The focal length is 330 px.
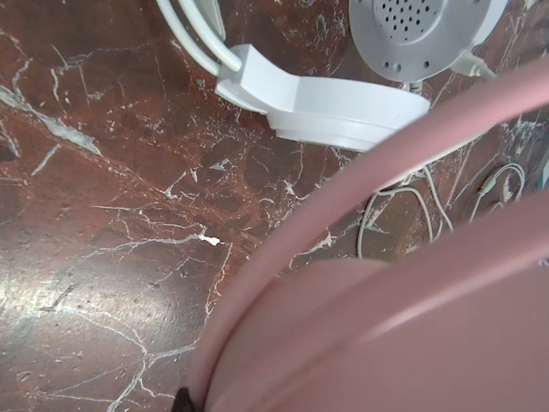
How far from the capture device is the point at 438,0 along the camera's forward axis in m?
0.231

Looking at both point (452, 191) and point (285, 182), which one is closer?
point (285, 182)

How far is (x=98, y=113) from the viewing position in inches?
6.84

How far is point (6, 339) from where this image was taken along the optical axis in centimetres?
17.1

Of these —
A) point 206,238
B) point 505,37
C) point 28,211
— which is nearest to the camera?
point 28,211

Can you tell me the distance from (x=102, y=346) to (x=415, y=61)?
0.292 metres

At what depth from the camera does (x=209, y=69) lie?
0.190m

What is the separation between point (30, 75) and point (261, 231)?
203 millimetres

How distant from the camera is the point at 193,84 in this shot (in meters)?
0.209

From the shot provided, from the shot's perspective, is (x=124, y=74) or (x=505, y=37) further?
(x=505, y=37)

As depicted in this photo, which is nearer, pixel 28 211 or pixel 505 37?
pixel 28 211

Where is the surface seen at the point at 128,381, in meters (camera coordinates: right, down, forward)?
(-0.117, 0.133, 0.243)

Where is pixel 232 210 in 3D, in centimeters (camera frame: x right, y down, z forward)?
(-3.6, 0.4, 26.4)

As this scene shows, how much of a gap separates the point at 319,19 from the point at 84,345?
0.284 meters

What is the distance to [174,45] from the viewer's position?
7.61 inches

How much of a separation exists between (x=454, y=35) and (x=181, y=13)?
0.549ft

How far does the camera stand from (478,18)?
0.729 ft

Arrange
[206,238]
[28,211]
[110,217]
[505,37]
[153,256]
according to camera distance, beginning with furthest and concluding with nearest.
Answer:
[505,37], [206,238], [153,256], [110,217], [28,211]

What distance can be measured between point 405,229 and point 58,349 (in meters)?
0.416

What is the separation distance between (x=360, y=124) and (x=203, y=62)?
92 mm

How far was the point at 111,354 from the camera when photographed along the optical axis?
226mm

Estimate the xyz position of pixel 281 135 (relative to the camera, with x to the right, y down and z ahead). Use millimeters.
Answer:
(2, -43, 226)

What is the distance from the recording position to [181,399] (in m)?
0.078
